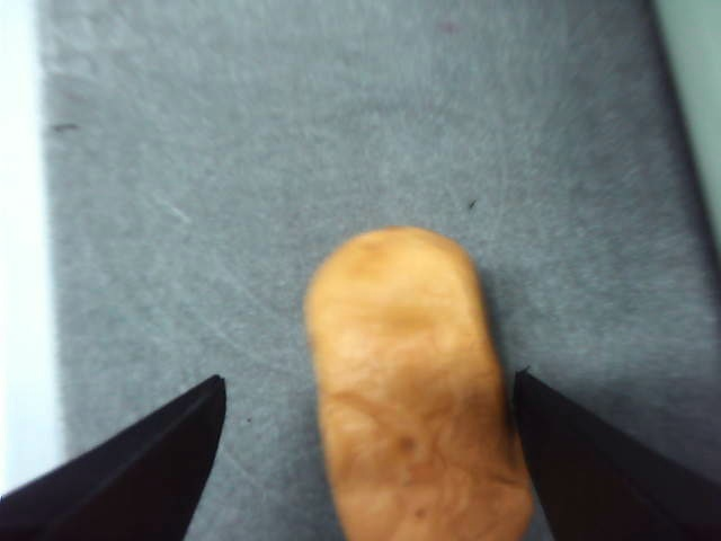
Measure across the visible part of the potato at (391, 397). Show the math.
True size: about 4.6 cm
Opposite edges: (319, 415), (500, 372)
Size in the image = sqrt((500 - 319)^2 + (415 - 372)^2) = 186 px
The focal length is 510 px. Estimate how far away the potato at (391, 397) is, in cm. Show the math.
Distance from the camera = focal length * true size / size in the image = 510 * 4.6 / 186 = 12.6 cm
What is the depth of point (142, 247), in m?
0.170
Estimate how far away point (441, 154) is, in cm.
17.8
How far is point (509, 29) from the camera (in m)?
0.187
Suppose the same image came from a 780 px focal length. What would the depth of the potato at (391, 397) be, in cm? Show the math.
Distance from the camera = focal length * true size / size in the image = 780 * 4.6 / 186 = 19.3 cm
